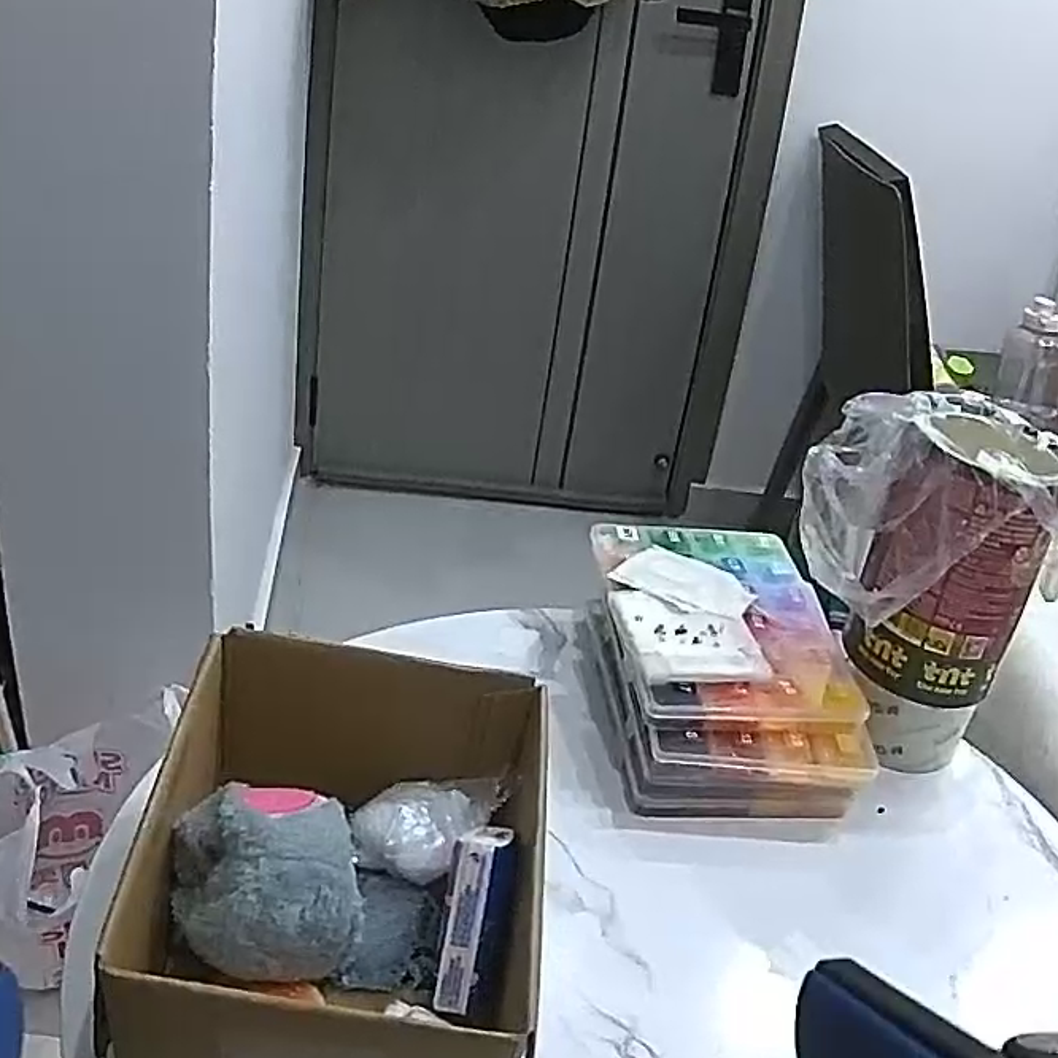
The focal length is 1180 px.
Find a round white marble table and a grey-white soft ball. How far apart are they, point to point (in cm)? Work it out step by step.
Round white marble table: at (745, 979), depth ≈ 53.4 cm
Grey-white soft ball: at (420, 828), depth ≈ 51.2 cm
Offset across the image ≈ 17.3 cm
Depth offset = 53.4 − 51.2 = 2.2 cm
Total distance = √(offset across the image² + depth offset²) = √(17.3² + 2.2²) = 17.4 cm
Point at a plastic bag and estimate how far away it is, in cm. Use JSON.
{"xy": [861, 496], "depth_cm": 59.4}
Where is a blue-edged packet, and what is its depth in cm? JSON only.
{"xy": [478, 923], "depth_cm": 46.1}
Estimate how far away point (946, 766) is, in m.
0.668
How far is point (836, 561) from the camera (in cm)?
61.6
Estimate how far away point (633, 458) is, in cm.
219.2
